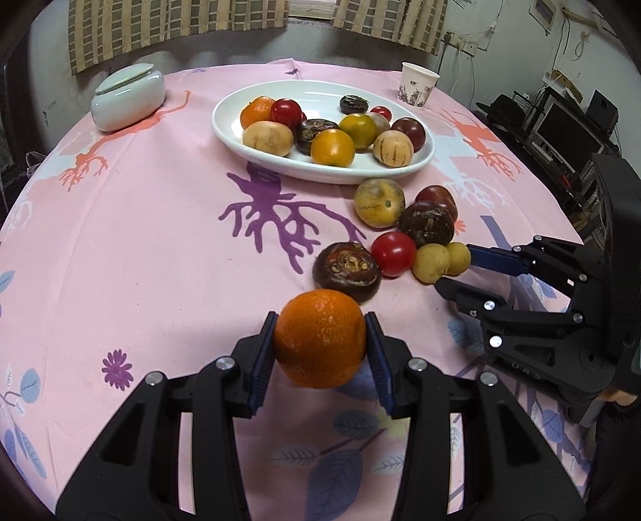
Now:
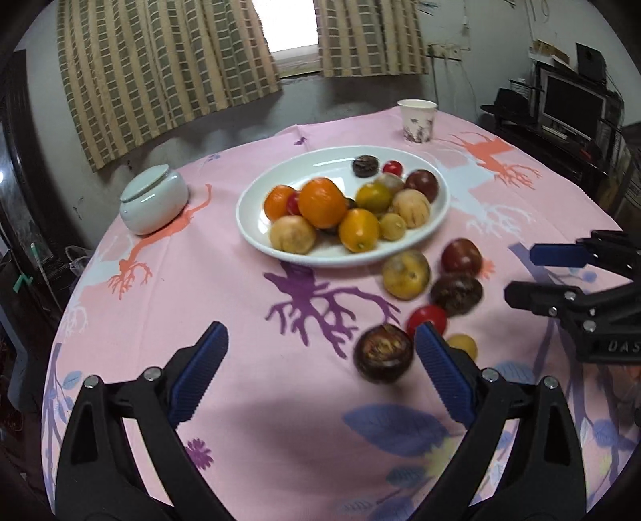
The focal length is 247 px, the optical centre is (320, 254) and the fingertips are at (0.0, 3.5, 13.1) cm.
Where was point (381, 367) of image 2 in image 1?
[344, 285]
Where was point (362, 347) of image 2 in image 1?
[325, 258]
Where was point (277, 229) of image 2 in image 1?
[253, 130]
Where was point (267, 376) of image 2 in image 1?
[206, 279]
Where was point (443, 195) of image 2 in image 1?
[428, 147]
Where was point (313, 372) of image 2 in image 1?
[261, 282]
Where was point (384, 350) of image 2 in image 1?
[350, 266]
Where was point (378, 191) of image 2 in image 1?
[365, 122]
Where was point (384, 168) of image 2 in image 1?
[373, 110]
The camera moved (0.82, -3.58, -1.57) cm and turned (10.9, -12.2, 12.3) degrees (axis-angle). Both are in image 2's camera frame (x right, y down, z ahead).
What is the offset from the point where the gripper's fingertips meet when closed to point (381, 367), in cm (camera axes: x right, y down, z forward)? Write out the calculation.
Match in image 1: (344, 285)
Lens distortion: too large to triangulate
Depth ≈ 14.1 cm
Right of the camera ≈ 3.9 cm
Down from the camera ≈ 7.2 cm
Offset = (right, down, depth) - fingertips = (3.9, 7.2, 14.1) - (0.0, 3.5, 13.1) = (3.9, 3.7, 1.0) cm
Between the fingers? no
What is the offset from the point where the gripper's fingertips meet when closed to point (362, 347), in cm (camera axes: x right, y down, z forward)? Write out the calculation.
Match in image 1: (325, 258)
Lens distortion: too large to triangulate
Depth ≈ 15.5 cm
Right of the camera ≈ 2.8 cm
Down from the camera ≈ 6.2 cm
Offset = (right, down, depth) - fingertips = (2.8, 6.2, 15.5) - (0.0, 3.5, 13.1) = (2.8, 2.7, 2.4) cm
Between the fingers? no
